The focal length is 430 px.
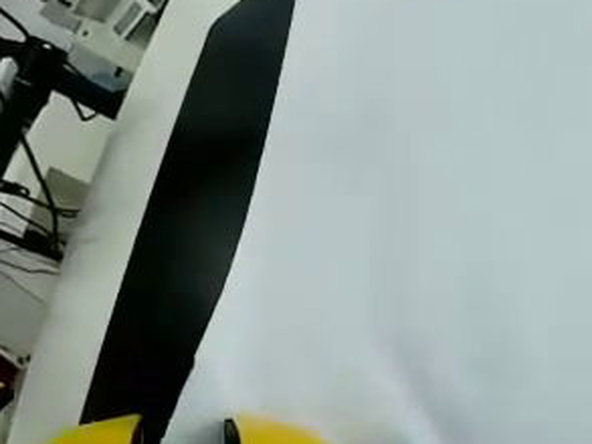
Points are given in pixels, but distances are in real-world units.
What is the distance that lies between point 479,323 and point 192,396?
4.10 inches

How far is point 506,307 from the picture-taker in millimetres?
81

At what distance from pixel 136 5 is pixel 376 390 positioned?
10.292 ft

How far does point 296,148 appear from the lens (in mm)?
163

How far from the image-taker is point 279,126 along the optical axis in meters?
0.179

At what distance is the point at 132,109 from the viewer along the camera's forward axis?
395 millimetres

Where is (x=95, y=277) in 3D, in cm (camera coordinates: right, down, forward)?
(-14.0, 4.0, 27.6)

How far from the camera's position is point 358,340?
0.105m

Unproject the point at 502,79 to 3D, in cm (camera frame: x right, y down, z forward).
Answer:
(5.8, -3.8, 10.3)

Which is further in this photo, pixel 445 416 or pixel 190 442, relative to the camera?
pixel 190 442

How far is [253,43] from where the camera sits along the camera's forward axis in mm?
239

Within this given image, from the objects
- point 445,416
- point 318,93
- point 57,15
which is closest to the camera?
point 445,416

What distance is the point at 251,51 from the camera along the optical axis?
0.235 metres

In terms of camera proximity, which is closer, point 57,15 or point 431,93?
point 431,93

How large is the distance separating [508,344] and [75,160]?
200.0 centimetres

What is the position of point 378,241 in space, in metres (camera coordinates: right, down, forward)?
(0.023, 0.005, 0.115)

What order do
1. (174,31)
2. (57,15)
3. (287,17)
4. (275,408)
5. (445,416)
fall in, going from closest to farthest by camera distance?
(445,416) < (275,408) < (287,17) < (174,31) < (57,15)

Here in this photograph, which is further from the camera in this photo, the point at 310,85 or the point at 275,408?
the point at 310,85

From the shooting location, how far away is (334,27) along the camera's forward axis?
17.8cm

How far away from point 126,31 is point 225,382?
328.1cm

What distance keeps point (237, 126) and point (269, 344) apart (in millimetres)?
120

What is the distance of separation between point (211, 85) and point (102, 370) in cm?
18.5

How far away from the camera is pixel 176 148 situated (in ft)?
0.846
